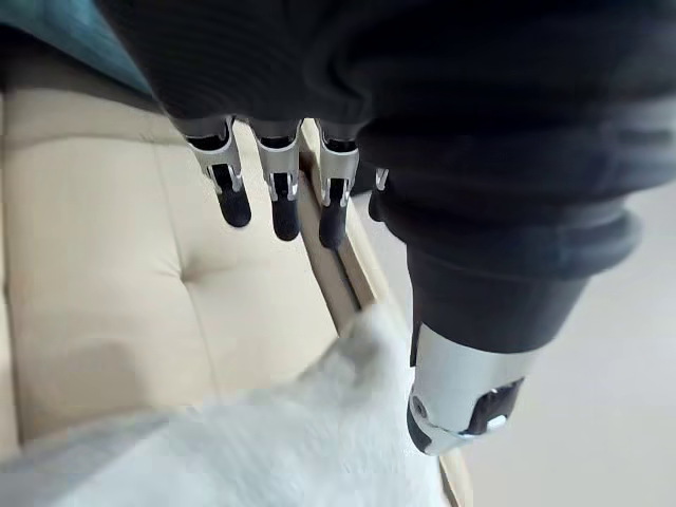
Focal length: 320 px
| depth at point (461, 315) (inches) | 3 |
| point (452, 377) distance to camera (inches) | 3 |
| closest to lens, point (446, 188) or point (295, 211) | point (446, 188) |
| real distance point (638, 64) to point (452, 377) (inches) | 3 |
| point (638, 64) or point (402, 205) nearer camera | point (638, 64) |
